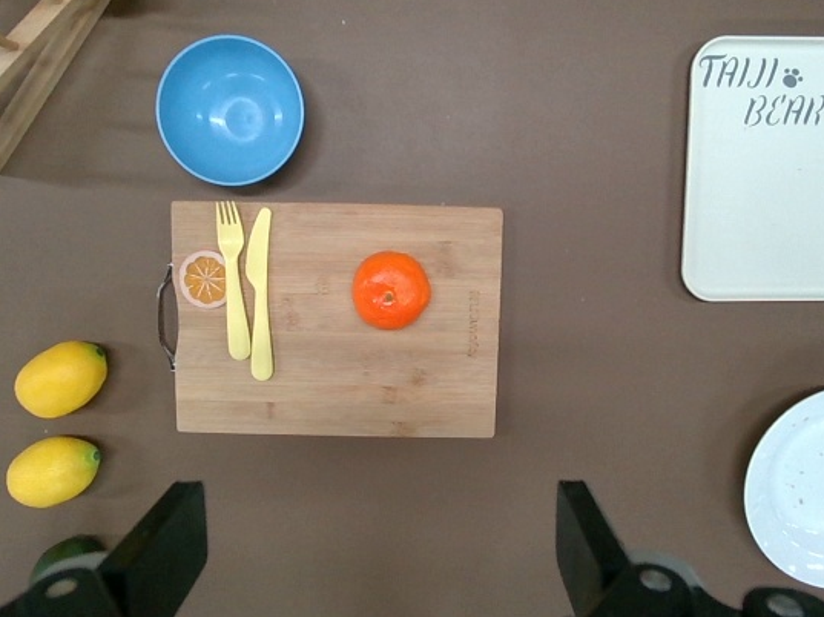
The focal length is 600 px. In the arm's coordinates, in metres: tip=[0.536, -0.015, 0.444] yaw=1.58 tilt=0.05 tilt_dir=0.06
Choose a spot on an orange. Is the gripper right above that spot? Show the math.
Orange: pixel (390, 289)
Going straight down, the gripper lands at: (408, 279)
Offset right in the image ≈ -0.016 m
Offset up in the image ≈ -0.008 m
Image right, in the arm's axes = (cos(yaw), sin(yaw)) = (cos(1.58), sin(1.58)) = (-0.009, 1.000)
Image up, in the arm's axes = (-sin(yaw), cos(yaw)) = (-1.000, -0.009)
Move = offset right × image right + offset up × image up = -0.016 × (-0.009, 1.000) + (-0.008) × (-1.000, -0.009) = (0.008, -0.016) m
New position = tip + move = (0.536, -0.015) + (0.008, -0.016) = (0.544, -0.031) m
Distance to move = √(0.008² + (-0.016)²) = 0.018 m
Lined up (within 0.02 m)? 0.018 < 0.02, so yes
